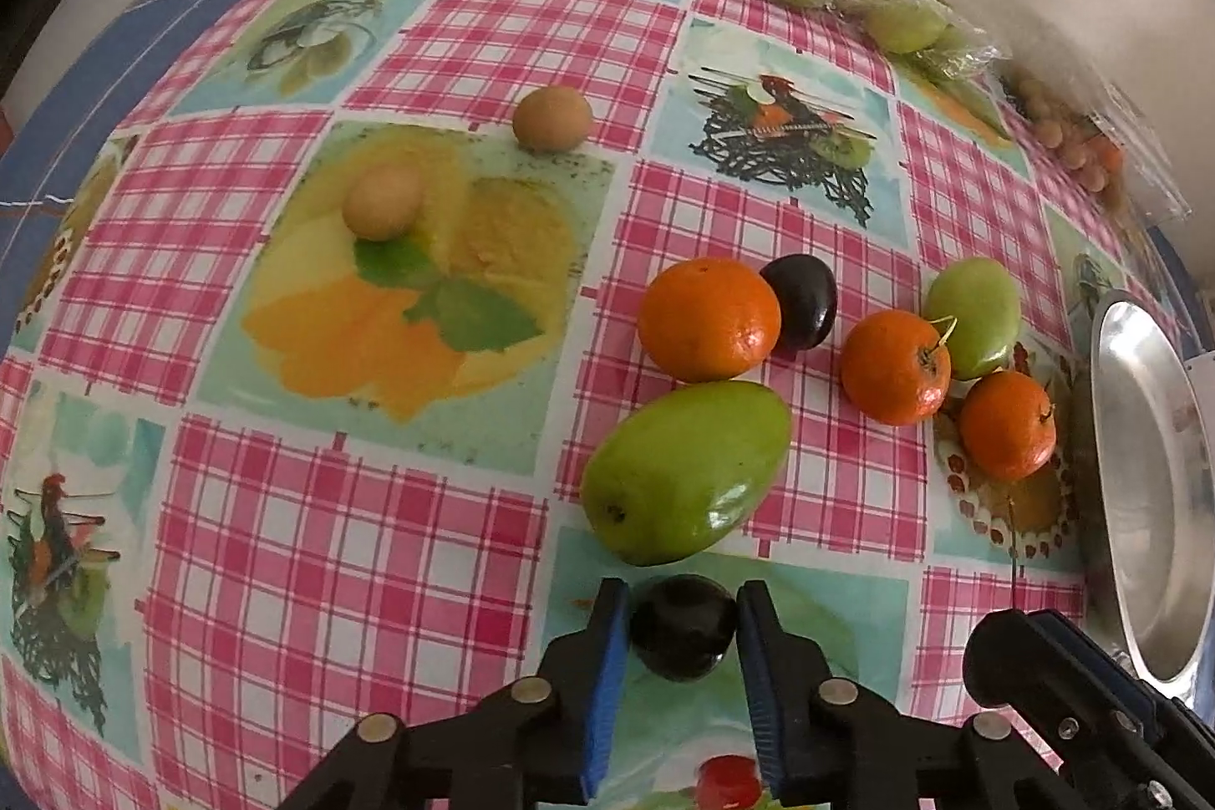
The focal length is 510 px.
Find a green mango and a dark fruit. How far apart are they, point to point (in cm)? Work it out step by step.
Green mango: at (693, 460), depth ~ 11.0 cm
Dark fruit: at (684, 618), depth ~ 11.4 cm
Difference in the image plane ~ 3.7 cm
Depth difference = 11.4 - 11.0 = 0.4 cm
Total distance = sqrt(difference in the image plane**2 + depth difference**2) = sqrt(3.7**2 + 0.4**2) = 3.7 cm
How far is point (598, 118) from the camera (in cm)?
16.1
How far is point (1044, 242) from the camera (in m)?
0.234
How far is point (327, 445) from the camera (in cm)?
11.6
